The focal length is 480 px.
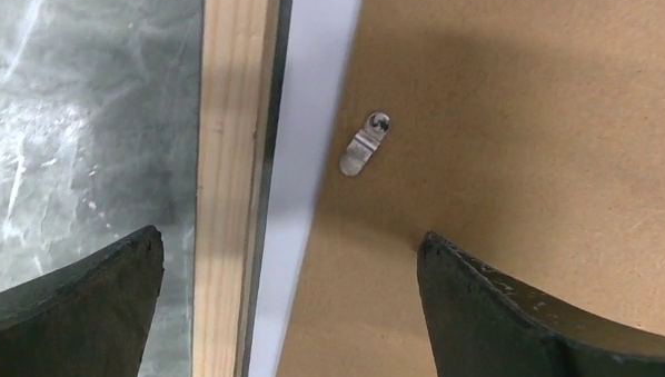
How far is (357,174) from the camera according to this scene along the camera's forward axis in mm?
159

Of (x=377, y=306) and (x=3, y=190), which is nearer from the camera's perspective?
(x=3, y=190)

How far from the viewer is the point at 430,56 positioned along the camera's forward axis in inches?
5.53

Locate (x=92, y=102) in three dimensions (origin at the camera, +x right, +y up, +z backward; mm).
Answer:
(-68, 24, -133)

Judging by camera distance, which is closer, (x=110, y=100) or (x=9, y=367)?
(x=9, y=367)

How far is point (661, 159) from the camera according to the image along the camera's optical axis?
0.153 m

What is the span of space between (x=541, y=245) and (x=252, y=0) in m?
0.127

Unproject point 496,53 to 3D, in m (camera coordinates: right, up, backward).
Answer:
(0.048, 0.039, -0.141)

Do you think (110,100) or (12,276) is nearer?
(110,100)

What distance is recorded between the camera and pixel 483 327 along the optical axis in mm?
97

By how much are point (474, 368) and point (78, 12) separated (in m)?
0.129

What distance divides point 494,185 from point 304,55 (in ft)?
0.248

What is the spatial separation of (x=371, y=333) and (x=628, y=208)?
102mm

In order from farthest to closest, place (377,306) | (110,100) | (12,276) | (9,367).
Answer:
1. (377,306)
2. (12,276)
3. (110,100)
4. (9,367)

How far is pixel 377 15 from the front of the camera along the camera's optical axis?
0.439 feet

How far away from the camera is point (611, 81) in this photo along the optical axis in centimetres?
14.6

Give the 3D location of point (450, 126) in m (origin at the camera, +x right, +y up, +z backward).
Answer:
(0.037, 0.019, -0.151)

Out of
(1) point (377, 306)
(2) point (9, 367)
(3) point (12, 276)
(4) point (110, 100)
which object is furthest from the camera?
(1) point (377, 306)

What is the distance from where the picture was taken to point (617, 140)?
15.3cm

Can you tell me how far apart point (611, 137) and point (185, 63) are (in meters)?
0.132

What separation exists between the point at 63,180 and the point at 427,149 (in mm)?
113

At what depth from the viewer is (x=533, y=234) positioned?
0.171 m

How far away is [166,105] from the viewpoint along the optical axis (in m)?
0.138
